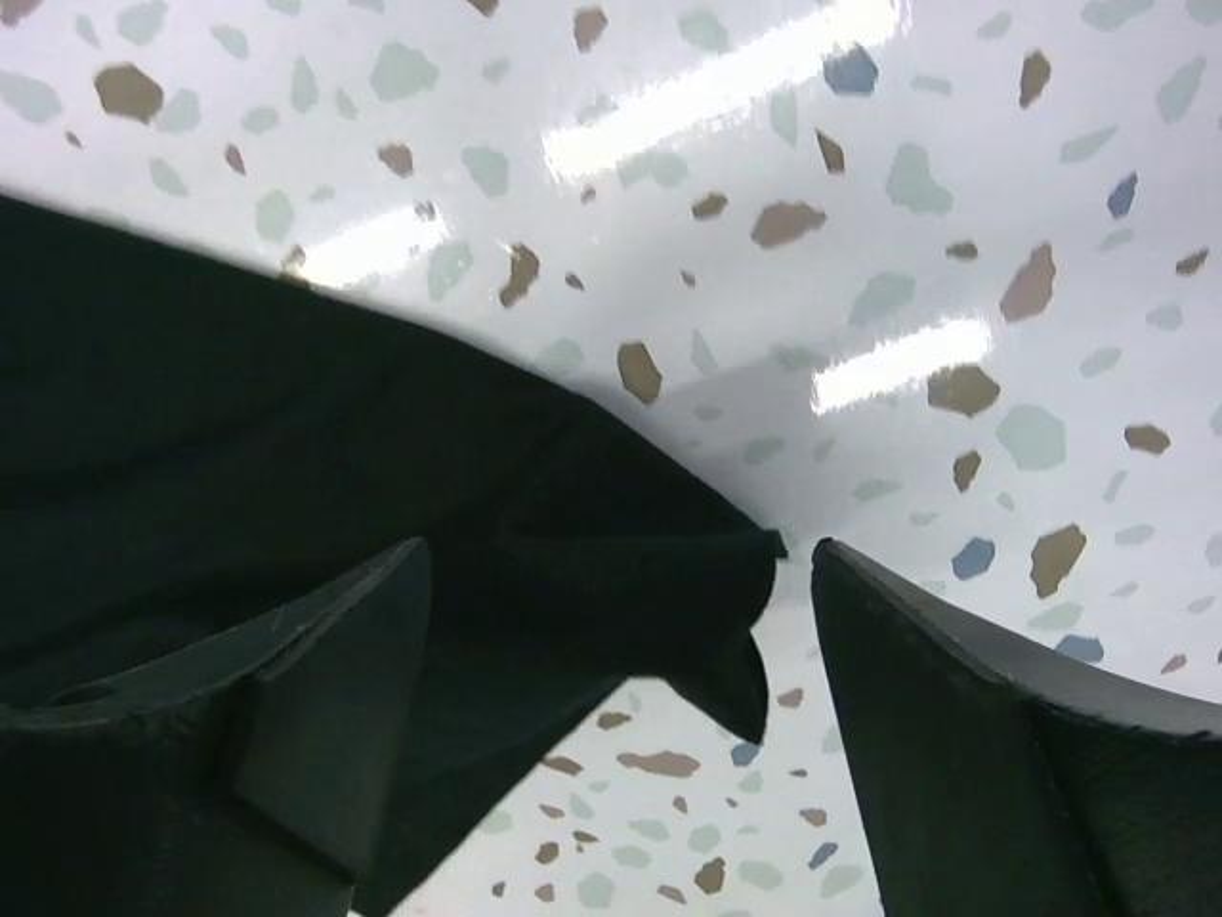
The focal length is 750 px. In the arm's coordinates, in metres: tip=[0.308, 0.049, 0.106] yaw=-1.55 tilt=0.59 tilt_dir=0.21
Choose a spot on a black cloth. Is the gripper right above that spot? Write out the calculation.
Black cloth: at (226, 434)
Spot straight below the gripper: (659, 436)
Gap right in the picture ≈ -0.149 m
Gap up in the picture ≈ -0.004 m
Picture right, in the arm's axes = (cos(yaw), sin(yaw)) = (cos(-1.55), sin(-1.55)) = (0.021, -1.000)
Picture up, in the arm's axes = (-sin(yaw), cos(yaw)) = (1.000, 0.021)
Move = gap right × picture right + gap up × picture up = -0.149 × (0.021, -1.000) + (-0.004) × (1.000, 0.021) = (-0.007, 0.149) m
New position = tip + move = (0.308, 0.049) + (-0.007, 0.149) = (0.301, 0.198) m
Length of the move = √((-0.007)² + 0.149²) = 0.149 m
Lined up (within 0.02 m)? 0.149 ≥ 0.02, so no
